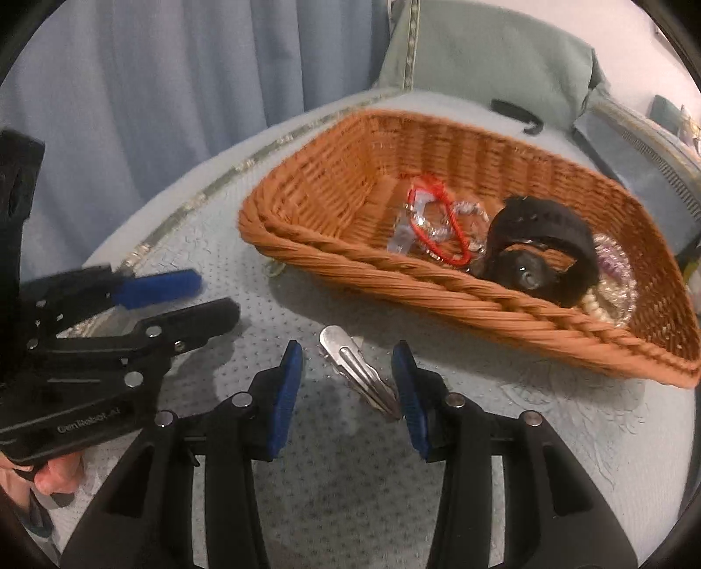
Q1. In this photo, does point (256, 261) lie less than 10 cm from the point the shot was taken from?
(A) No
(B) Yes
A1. A

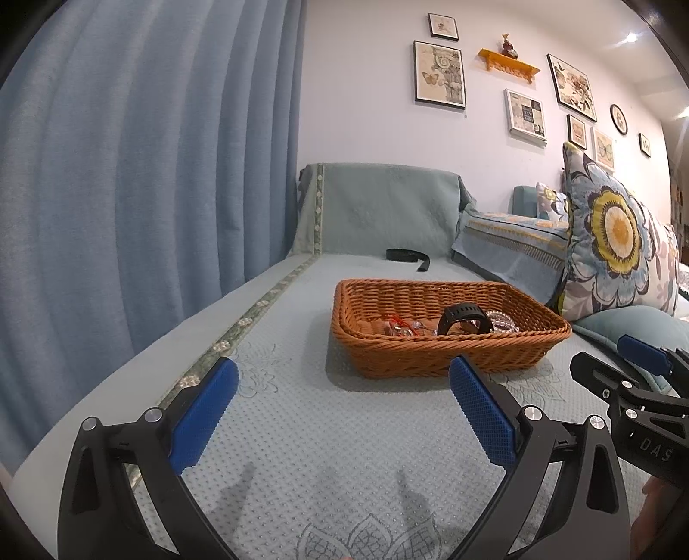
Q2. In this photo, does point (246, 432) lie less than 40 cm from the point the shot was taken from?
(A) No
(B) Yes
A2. B

